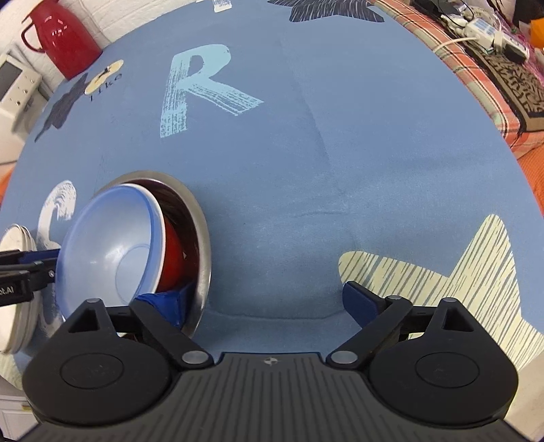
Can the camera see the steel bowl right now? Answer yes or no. yes
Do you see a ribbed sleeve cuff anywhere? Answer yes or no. no
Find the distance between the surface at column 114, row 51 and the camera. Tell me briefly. Looks like 45.1 cm.
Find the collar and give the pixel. I'd need a view that shows the collar, and this one doesn't.
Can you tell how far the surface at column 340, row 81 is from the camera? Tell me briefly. 22.9 cm from the camera.
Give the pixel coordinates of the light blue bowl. column 108, row 244
